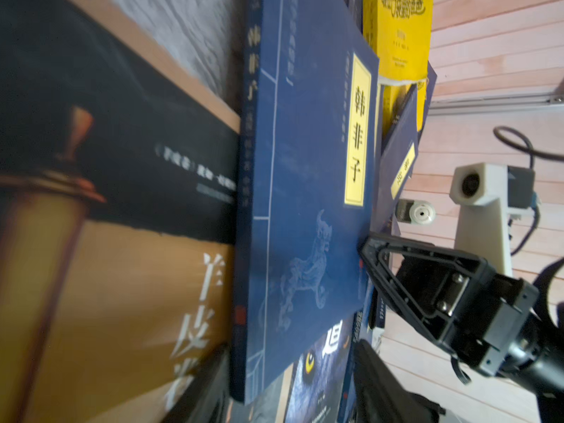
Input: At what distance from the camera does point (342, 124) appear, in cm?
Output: 14.8
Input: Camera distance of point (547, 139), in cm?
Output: 61.4
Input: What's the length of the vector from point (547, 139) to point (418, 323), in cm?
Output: 80.6
